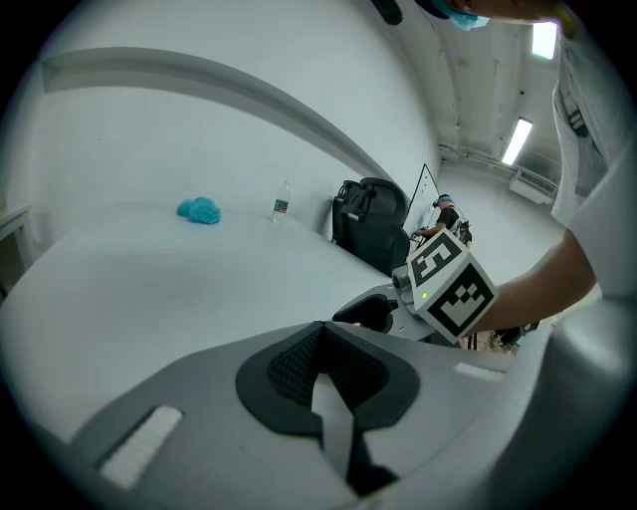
the point at (x=326, y=154) camera range: 109.8 centimetres
camera distance the point at (x=326, y=216) minus the point at (x=339, y=209): 20.2 centimetres
more remote of the point at (x=282, y=126) and the point at (x=291, y=198): The point at (x=291, y=198)
closer to viewer the point at (x=213, y=214) vs the point at (x=437, y=260): The point at (x=437, y=260)
3D dist the point at (x=282, y=126) to the point at (x=326, y=216): 84.7 centimetres
Euclidean the point at (x=437, y=260)–the point at (x=291, y=198): 111.0 centimetres
the point at (x=213, y=214)–the point at (x=326, y=154) distance: 101.0 centimetres
